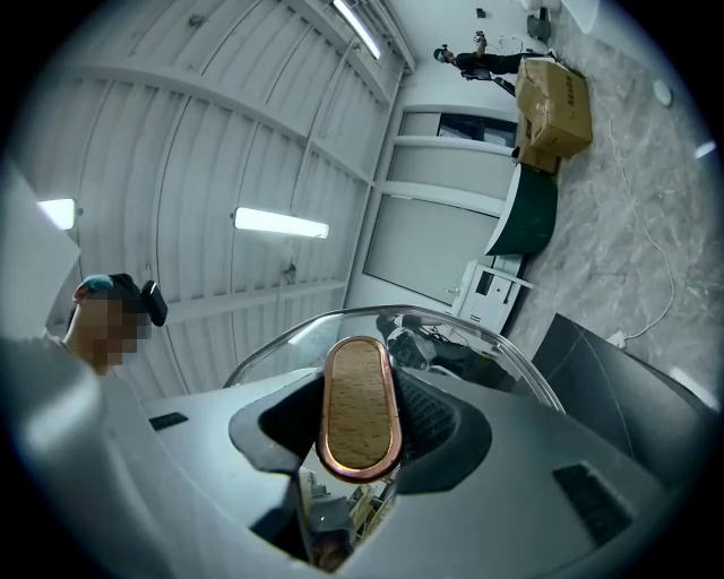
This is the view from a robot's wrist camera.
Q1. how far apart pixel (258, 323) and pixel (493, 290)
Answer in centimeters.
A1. ~305.1 centimeters.

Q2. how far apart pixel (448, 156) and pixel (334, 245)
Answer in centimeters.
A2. ~252.7 centimeters.

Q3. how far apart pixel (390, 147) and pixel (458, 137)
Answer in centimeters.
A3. ~124.9 centimeters.

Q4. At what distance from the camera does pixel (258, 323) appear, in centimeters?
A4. ~210.3 centimeters.

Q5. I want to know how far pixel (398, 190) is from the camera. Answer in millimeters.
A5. ~2754 millimeters.

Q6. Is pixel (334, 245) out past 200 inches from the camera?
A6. No.

